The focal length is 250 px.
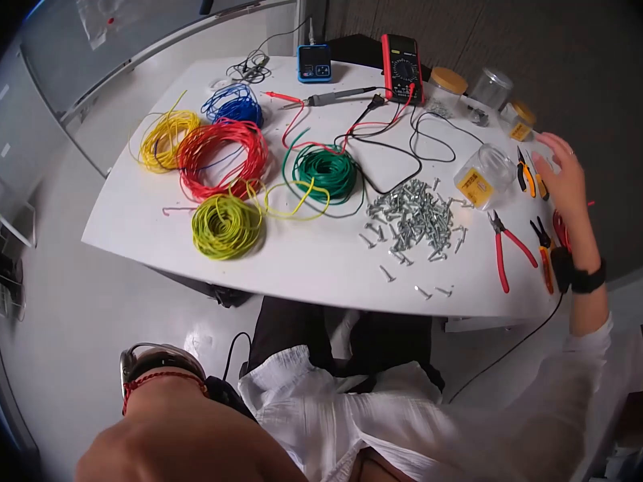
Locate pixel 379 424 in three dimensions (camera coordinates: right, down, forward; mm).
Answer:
(55, 185, 191)

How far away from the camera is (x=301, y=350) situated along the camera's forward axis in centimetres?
46.2

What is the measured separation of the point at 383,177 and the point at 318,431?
362 mm

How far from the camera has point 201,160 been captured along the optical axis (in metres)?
0.375

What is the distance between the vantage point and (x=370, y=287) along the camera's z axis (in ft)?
1.038

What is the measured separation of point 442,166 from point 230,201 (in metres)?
0.367

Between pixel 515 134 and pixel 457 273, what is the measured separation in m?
0.488

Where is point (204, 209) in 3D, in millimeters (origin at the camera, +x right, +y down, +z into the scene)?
(-158, -42, 303)

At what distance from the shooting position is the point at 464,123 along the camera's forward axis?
462mm

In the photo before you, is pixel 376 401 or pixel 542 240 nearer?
pixel 376 401

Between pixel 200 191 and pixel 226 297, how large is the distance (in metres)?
0.653

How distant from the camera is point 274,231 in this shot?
342 millimetres

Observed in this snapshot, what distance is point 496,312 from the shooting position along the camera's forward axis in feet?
1.012

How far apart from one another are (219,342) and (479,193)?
102.3cm

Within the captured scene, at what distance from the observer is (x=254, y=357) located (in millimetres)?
457

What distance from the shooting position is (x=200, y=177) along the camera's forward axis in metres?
0.367

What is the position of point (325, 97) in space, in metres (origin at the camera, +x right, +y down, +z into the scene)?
(0.004, -0.282, 0.427)

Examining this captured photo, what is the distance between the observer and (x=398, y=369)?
1.422 ft

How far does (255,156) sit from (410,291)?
0.299 metres
